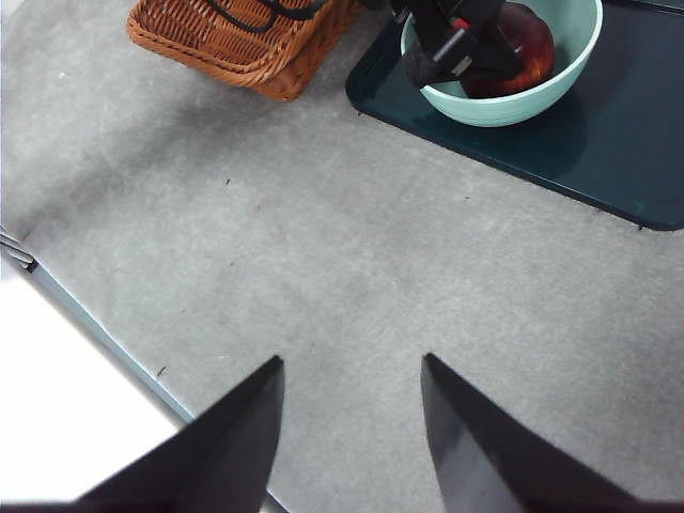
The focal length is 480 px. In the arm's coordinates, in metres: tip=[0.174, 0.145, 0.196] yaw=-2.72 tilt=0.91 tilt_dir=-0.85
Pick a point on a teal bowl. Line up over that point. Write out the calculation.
Teal bowl: pixel (575, 20)
Where the gripper would land: (461, 447)
Gap right in the picture ≈ 0.103 m
Gap up in the picture ≈ 0.244 m
Picture right, in the arm's axes = (cos(yaw), sin(yaw)) = (cos(-2.72), sin(-2.72)) = (-0.912, -0.409)
Picture up, in the arm's axes = (-sin(yaw), cos(yaw)) = (0.409, -0.912)
Move = gap right × picture right + gap up × picture up = 0.103 × (-0.912, -0.409) + 0.244 × (0.409, -0.912) = (0.006, -0.265) m
Goal = tip + move = (0.174, 0.145) + (0.006, -0.265) = (0.180, -0.120) m
Length of the move = √(0.006² + (-0.265)²) = 0.265 m
Lined up before the move (within 0.02 m)? 0.265 ≥ 0.02, so no
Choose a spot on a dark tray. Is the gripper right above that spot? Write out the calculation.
Dark tray: pixel (606, 149)
Where the gripper would land: (461, 447)
Gap right in the picture ≈ 0.109 m
Gap up in the picture ≈ 0.172 m
Picture right, in the arm's axes = (cos(yaw), sin(yaw)) = (cos(-2.72), sin(-2.72)) = (-0.912, -0.409)
Picture up, in the arm's axes = (-sin(yaw), cos(yaw)) = (0.409, -0.912)
Move = gap right × picture right + gap up × picture up = 0.109 × (-0.912, -0.409) + 0.172 × (0.409, -0.912) = (-0.029, -0.201) m
Goal = tip + move = (0.174, 0.145) + (-0.029, -0.201) = (0.145, -0.056) m
Length of the move = √((-0.029)² + (-0.201)²) = 0.203 m
Lined up (within 0.02 m)? 0.203 ≥ 0.02, so no
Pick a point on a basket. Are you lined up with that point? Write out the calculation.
Basket: pixel (276, 61)
Where the gripper would land: (461, 447)
Gap right in the picture ≈ -0.095 m
Gap up in the picture ≈ 0.254 m
Picture right, in the arm's axes = (cos(yaw), sin(yaw)) = (cos(-2.72), sin(-2.72)) = (-0.912, -0.409)
Picture up, in the arm's axes = (-sin(yaw), cos(yaw)) = (0.409, -0.912)
Move = gap right × picture right + gap up × picture up = -0.095 × (-0.912, -0.409) + 0.254 × (0.409, -0.912) = (0.191, -0.193) m
Goal = tip + move = (0.174, 0.145) + (0.191, -0.193) = (0.365, -0.048) m
Length of the move = √(0.191² + (-0.193)²) = 0.272 m
Lined up (within 0.02 m)? 0.272 ≥ 0.02, so no
